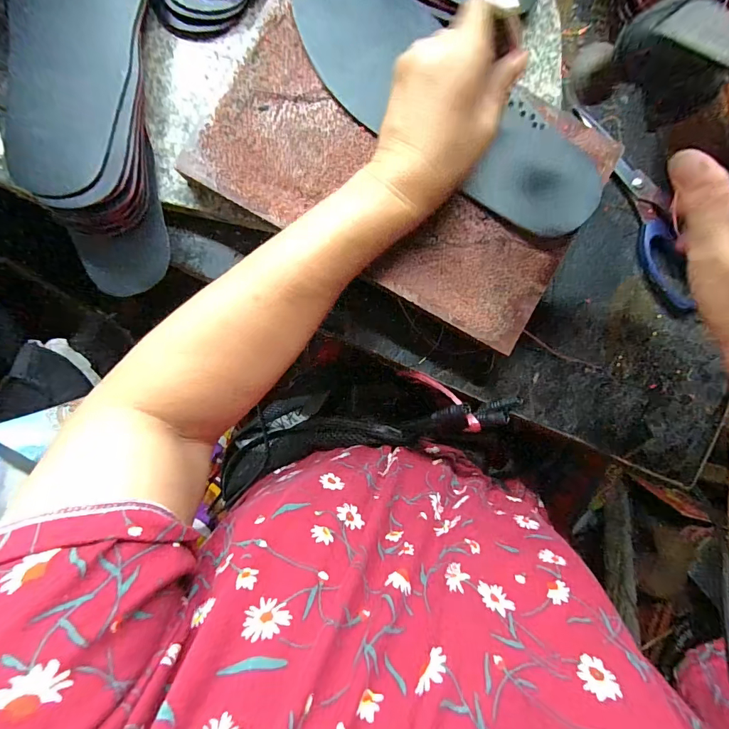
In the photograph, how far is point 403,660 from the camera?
16.7 centimetres

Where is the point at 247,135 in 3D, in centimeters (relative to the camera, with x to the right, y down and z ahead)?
(-8.4, -16.5, 29.7)

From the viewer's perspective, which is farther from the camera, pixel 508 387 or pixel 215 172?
pixel 508 387

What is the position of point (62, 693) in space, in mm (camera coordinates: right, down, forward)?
(-92, 101, 123)

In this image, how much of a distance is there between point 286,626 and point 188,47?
0.398 m

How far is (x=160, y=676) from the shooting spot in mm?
146

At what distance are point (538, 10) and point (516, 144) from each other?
0.132m

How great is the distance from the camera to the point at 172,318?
24.2 centimetres

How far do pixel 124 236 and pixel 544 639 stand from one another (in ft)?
1.235

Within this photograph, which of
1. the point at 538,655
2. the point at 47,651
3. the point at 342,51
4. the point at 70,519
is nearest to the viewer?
the point at 47,651

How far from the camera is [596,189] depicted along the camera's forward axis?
0.286 m

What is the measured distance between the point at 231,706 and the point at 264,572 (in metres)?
0.055

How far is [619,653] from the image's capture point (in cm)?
19.6

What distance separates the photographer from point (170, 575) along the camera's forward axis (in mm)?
172

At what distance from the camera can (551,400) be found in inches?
13.02

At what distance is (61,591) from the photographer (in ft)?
0.470

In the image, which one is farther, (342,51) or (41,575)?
(342,51)

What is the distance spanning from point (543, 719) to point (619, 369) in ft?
0.859

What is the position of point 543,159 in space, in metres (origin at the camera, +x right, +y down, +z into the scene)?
(0.129, -0.148, 0.292)

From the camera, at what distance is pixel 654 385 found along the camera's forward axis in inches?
13.06

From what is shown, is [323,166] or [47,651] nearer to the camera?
[47,651]

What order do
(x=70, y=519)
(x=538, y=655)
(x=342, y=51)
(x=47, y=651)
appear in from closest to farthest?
(x=47, y=651)
(x=70, y=519)
(x=538, y=655)
(x=342, y=51)

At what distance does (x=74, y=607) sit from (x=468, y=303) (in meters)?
0.268
